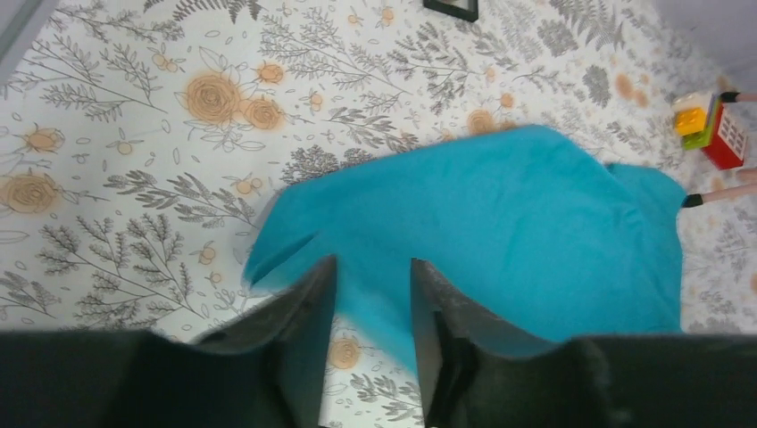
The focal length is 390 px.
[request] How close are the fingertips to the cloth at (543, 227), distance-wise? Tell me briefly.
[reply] Distance from the fingertips to the cloth at (543, 227): 0.362 meters.
